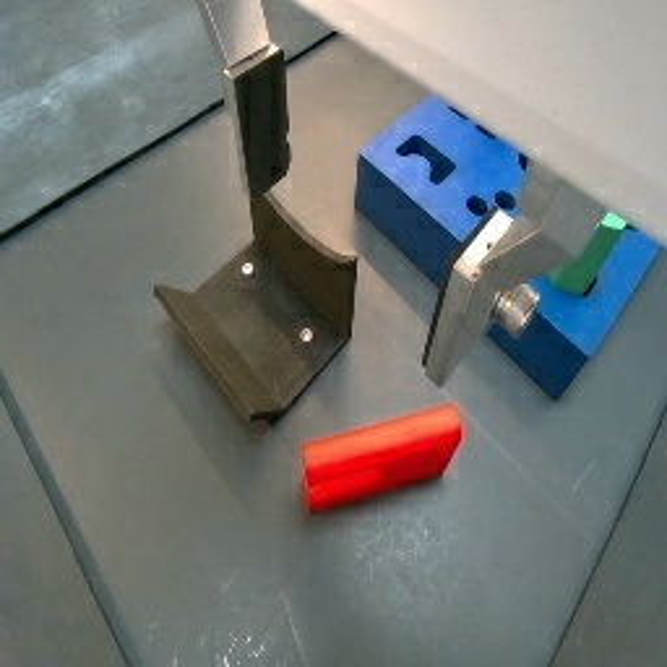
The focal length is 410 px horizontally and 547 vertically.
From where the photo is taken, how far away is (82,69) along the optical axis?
0.411 metres

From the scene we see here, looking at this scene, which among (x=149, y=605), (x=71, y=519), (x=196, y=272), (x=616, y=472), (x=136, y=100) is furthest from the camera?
(x=136, y=100)

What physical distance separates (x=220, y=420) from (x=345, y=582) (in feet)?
0.414

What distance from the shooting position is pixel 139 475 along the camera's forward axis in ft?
0.949

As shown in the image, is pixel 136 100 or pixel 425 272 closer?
pixel 425 272

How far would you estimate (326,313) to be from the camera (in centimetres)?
34.2

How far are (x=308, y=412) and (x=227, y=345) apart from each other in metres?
0.076

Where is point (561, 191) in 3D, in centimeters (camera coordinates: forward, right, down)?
(8.9, 5.2, -2.3)

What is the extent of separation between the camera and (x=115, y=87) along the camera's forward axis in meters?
0.426

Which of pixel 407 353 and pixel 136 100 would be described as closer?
pixel 407 353

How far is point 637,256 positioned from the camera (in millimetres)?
322

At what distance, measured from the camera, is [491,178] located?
0.361 metres

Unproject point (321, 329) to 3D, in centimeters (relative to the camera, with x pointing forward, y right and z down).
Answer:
(33.9, -0.4, -0.2)

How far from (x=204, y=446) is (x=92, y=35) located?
1.151 feet

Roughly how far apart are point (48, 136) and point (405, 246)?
35.9 centimetres

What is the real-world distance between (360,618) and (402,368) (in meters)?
0.143

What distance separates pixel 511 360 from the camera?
337 millimetres

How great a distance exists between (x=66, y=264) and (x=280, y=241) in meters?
0.204

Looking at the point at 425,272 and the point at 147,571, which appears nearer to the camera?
the point at 147,571

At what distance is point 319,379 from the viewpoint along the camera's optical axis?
12.85 inches

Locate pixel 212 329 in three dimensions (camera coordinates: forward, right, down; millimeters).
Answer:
(327, -91, -2)

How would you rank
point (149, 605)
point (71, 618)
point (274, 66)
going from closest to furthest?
point (274, 66) → point (71, 618) → point (149, 605)

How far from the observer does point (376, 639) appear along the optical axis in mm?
247
